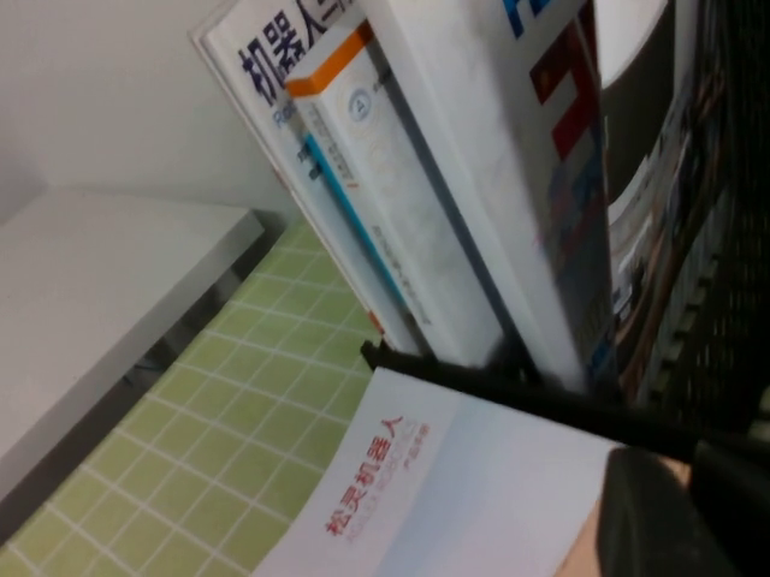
What's the depth of the book at (343, 87) in this frame (cm)? Roughly is fine. Format: JSON
Answer: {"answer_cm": 29}
Can I get the width of the book at (343, 87) (cm)? Roughly is fine. Format: JSON
Answer: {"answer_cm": 4}
Please, the length of the book at (343, 87) (cm)? Roughly is fine. Format: JSON
Answer: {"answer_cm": 18}
